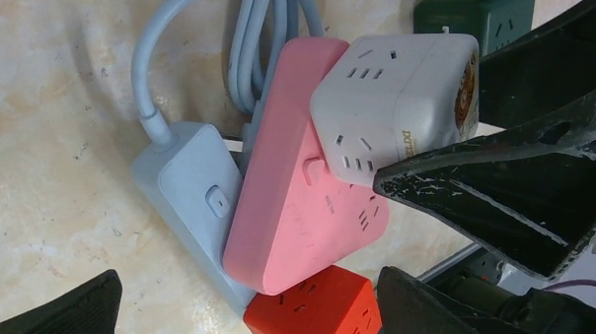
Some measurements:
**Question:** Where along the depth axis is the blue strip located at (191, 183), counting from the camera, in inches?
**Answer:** 8.4

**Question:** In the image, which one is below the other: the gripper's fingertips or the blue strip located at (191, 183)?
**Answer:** the gripper's fingertips

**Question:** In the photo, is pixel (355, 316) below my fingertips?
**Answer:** yes

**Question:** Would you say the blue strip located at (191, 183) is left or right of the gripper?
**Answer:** left

